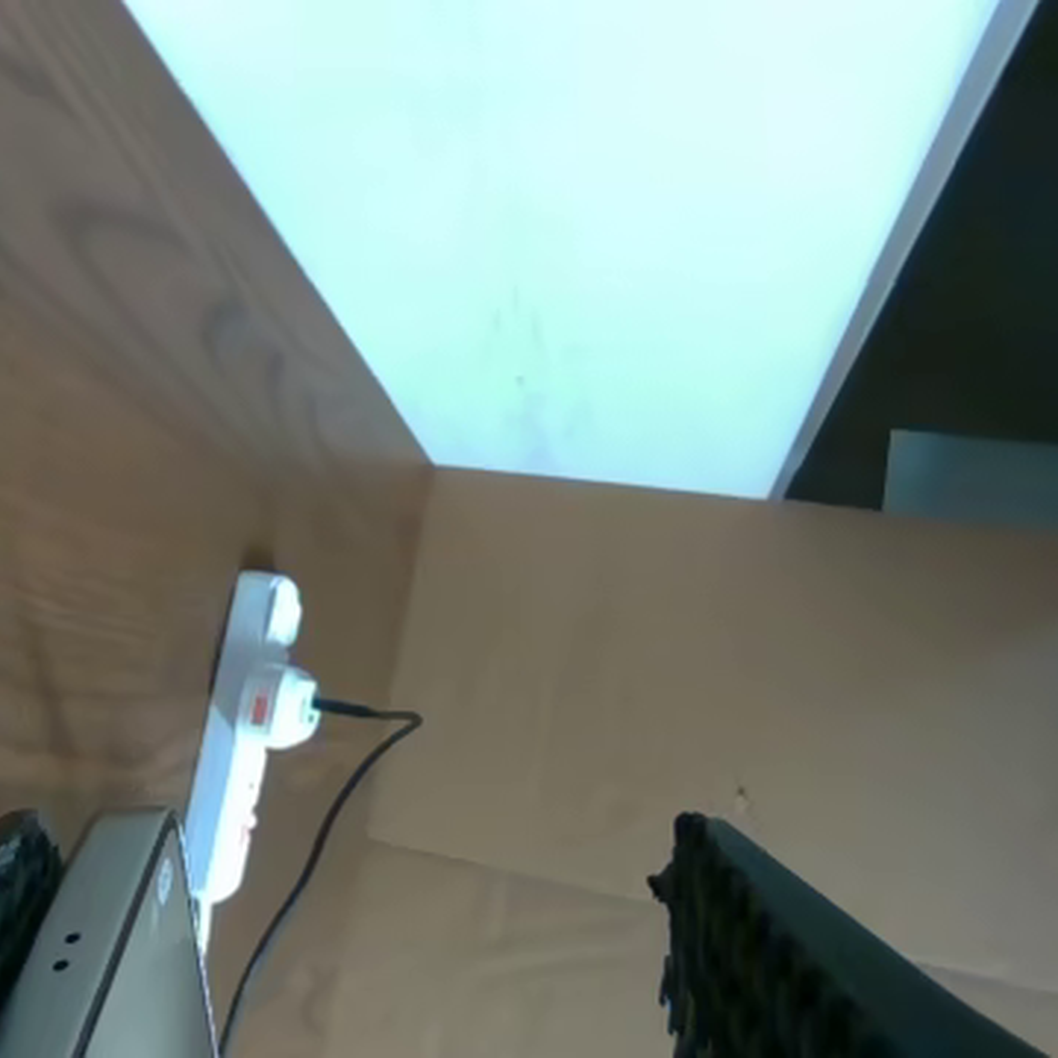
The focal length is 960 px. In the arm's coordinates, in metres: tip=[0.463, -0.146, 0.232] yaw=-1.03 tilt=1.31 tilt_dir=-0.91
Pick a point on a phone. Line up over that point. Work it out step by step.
Phone: pixel (121, 941)
Spot straight below the gripper: (189, 830)
Gap right in the image ≈ -0.018 m
Gap up in the image ≈ 0.003 m
Image right, in the arm's axes = (cos(yaw), sin(yaw)) = (cos(-1.03), sin(-1.03)) = (0.515, -0.857)
Image up, in the arm's axes = (-sin(yaw), cos(yaw)) = (0.857, 0.515)
Move = gap right × image right + gap up × image up = -0.018 × (0.515, -0.857) + 0.003 × (0.857, 0.515) = (-0.007, 0.017) m
Target = tip + move = (0.463, -0.146) + (-0.007, 0.017) = (0.456, -0.129) m
Length of the move = √((-0.007)² + 0.017²) = 0.018 m
Lined up already (within 0.02 m)? 0.018 < 0.02, so yes
